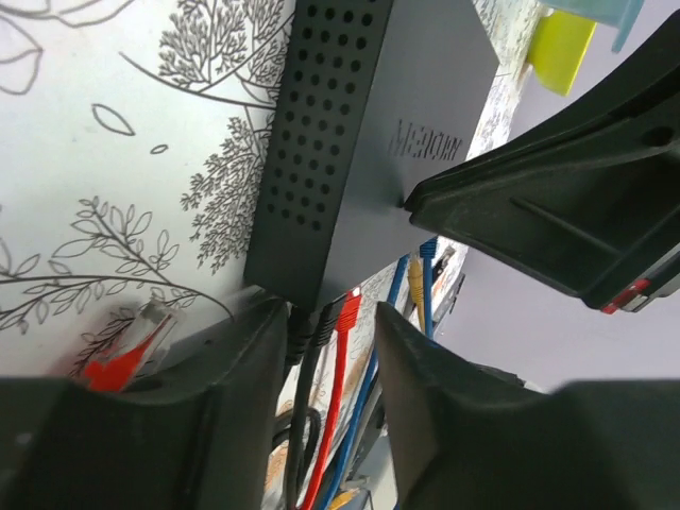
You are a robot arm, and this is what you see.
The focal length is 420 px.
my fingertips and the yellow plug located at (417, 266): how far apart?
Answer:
0.165 meters
